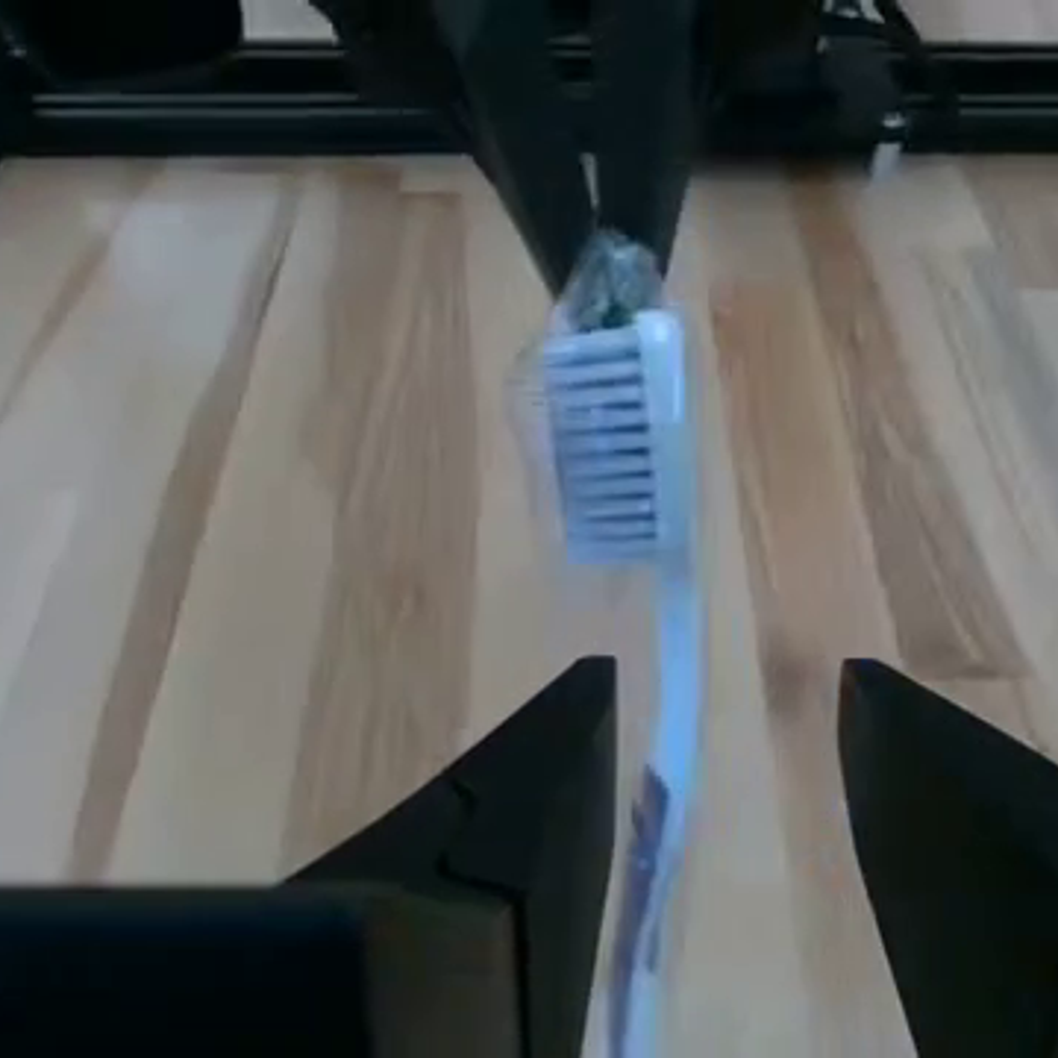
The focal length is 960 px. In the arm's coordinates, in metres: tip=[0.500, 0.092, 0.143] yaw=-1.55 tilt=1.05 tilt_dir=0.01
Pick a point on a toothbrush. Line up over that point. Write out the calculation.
Toothbrush: pixel (624, 468)
Going straight down, the gripper lands at: (676, 1019)
Error right in the image ≈ -0.013 m
Error up in the image ≈ 0.017 m
Image right, in the arm's axes = (cos(yaw), sin(yaw)) = (cos(-1.55), sin(-1.55)) = (0.021, -1.000)
Image up, in the arm's axes = (-sin(yaw), cos(yaw)) = (1.000, 0.021)
Move = error right * image right + error up * image up = -0.013 * (0.021, -1.000) + 0.017 * (1.000, 0.021) = (0.017, 0.013) m
Goal = tip + move = (0.500, 0.092) + (0.017, 0.013) = (0.517, 0.105) m
Length of the move = sqrt(0.017^2 + 0.013^2) = 0.021 m
Lined up before the move (within 0.02 m)? 0.021 >= 0.02, so no
